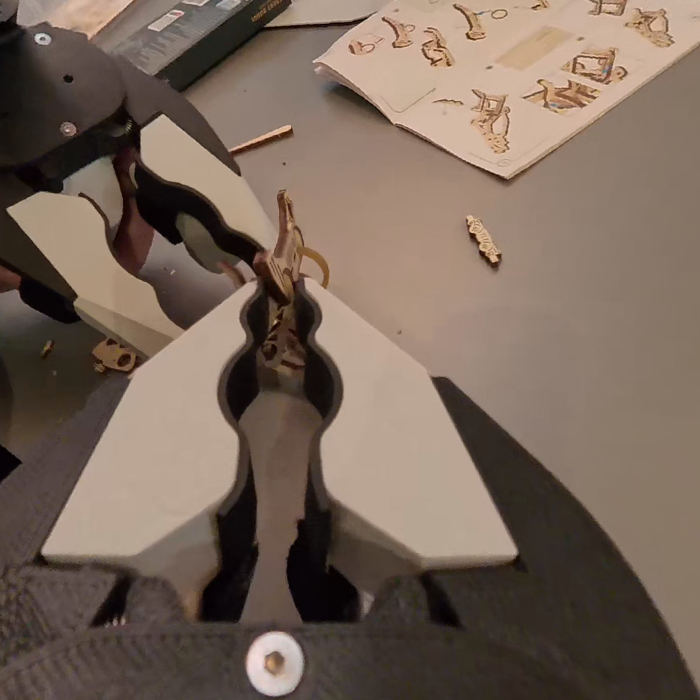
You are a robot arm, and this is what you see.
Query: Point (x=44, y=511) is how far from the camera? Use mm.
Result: 64mm.
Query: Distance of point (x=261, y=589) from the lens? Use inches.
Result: 6.8in.
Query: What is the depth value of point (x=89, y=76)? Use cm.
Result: 17.0cm.
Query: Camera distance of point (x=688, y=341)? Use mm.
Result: 194mm.
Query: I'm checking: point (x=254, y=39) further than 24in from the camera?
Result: No.
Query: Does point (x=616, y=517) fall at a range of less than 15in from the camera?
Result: Yes.
